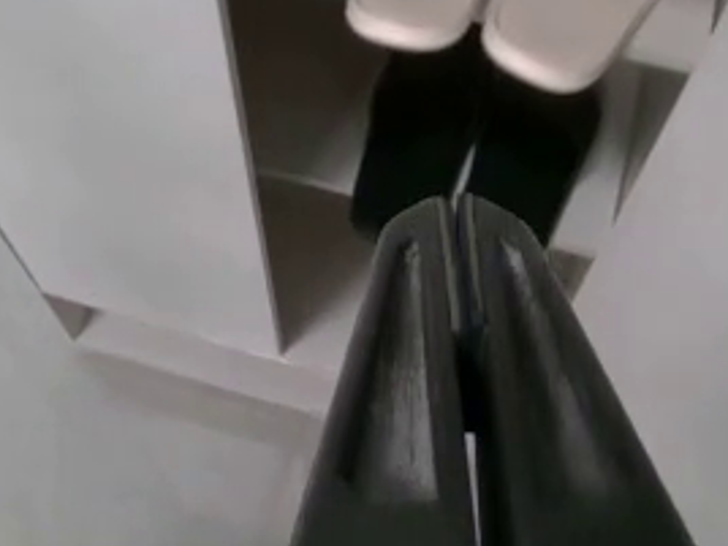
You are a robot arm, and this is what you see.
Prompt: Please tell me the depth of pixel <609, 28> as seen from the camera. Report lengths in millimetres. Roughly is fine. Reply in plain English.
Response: The distance between the lens and pixel <609, 28> is 504 millimeters.

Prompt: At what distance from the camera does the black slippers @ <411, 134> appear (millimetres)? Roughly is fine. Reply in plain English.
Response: The distance from the camera to the black slippers @ <411, 134> is 731 millimeters.

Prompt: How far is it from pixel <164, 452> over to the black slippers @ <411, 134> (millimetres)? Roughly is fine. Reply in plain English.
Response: Measured in 3D, the distance from pixel <164, 452> to the black slippers @ <411, 134> is 533 millimeters.

